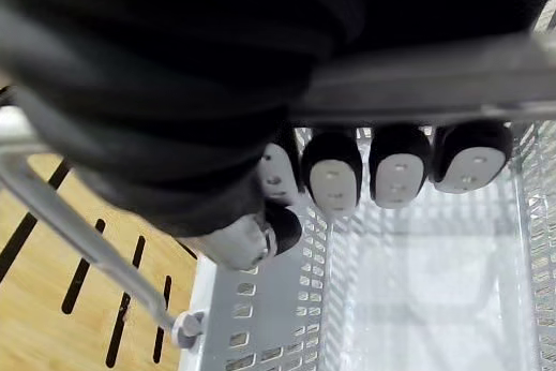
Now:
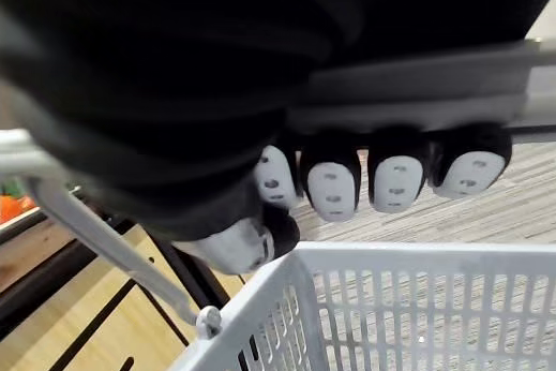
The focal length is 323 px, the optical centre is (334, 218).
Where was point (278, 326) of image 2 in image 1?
hidden
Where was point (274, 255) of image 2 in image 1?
on the gripper
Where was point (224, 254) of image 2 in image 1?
on the gripper
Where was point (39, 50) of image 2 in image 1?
on the gripper
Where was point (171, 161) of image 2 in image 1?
on the gripper
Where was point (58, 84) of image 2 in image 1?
on the gripper
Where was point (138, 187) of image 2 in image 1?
on the gripper
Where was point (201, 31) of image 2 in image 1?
on the gripper
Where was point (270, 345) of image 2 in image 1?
hidden
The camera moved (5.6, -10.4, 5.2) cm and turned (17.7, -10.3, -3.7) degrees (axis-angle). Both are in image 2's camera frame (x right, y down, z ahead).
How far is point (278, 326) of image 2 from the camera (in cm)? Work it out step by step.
Match in image 1: hidden, so can't triangulate
Depth ≈ 25.9 cm
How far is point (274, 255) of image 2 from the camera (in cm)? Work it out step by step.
Match in image 1: it moves with the camera, so can't triangulate
Depth ≈ 10.2 cm
